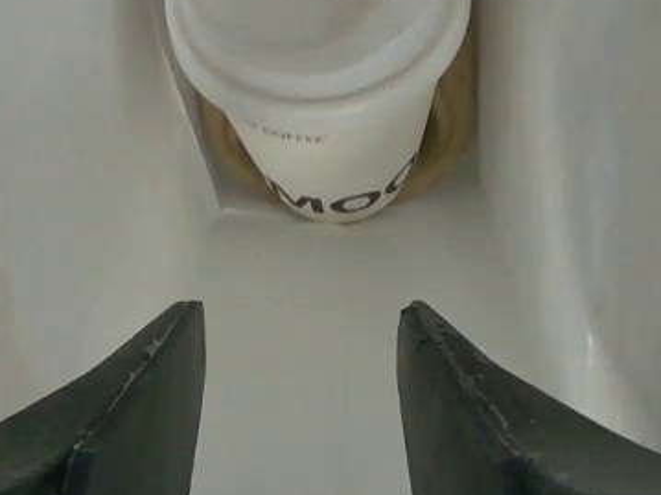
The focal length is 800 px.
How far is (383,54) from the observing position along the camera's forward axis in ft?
0.701

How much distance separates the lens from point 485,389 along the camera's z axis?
100 mm

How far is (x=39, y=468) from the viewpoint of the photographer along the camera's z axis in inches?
2.88

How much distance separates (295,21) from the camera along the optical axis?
8.61 inches

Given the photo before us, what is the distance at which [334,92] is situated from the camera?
217 millimetres

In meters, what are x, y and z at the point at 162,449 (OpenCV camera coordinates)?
(-0.023, 0.027, 0.108)

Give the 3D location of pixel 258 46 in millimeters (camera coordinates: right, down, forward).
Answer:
(-20, -55, 217)

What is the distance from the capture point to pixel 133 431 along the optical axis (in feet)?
0.303

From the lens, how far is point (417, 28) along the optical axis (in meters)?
0.214

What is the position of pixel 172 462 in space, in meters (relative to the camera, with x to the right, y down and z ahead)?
(-0.023, 0.031, 0.116)

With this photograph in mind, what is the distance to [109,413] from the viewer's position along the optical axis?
0.091 metres

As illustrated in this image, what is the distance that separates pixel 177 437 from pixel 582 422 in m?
0.061

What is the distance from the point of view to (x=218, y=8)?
220 millimetres
